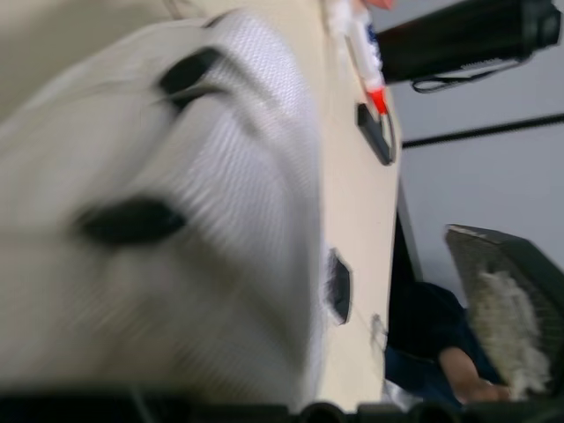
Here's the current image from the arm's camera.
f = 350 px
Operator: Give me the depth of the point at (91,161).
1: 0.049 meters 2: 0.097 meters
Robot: 2
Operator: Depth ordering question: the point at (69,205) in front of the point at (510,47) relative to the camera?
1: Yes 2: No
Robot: 1
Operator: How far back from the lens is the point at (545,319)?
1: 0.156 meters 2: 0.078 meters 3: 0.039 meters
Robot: 2
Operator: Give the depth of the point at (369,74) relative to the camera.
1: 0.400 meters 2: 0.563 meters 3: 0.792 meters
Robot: 1
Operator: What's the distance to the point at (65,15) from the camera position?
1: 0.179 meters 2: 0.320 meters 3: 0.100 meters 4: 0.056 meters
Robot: 3
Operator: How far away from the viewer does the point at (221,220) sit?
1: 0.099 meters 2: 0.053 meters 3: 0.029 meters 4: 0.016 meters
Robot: 1
